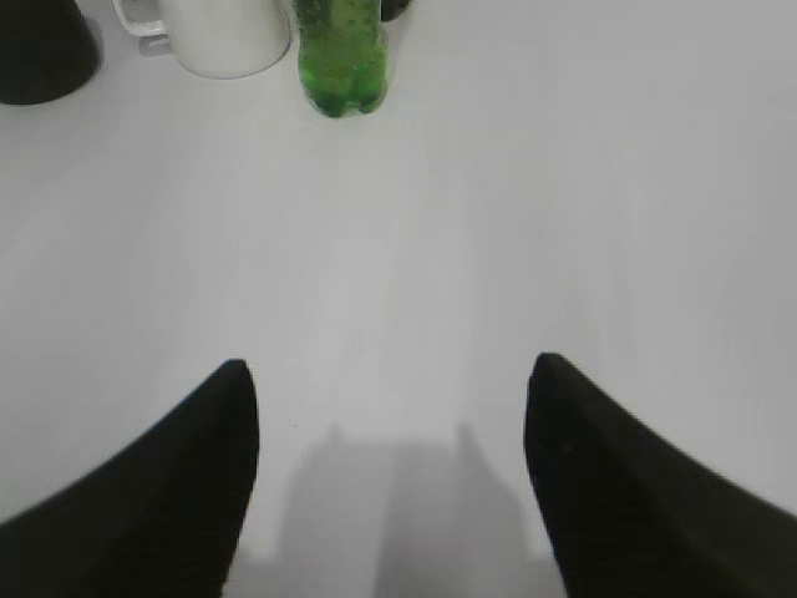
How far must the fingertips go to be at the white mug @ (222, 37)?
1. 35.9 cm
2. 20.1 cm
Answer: 1.
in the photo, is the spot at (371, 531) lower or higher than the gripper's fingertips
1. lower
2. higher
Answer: 1.
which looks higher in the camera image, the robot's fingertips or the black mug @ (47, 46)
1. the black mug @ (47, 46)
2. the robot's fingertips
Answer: 1.
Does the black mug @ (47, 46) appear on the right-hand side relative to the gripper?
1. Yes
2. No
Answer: 2.
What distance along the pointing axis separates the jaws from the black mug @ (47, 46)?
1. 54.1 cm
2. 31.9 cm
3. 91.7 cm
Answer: 2.
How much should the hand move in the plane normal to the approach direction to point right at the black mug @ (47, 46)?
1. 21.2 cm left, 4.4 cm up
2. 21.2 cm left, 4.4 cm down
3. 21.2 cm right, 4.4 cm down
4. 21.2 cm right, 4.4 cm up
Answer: 1.
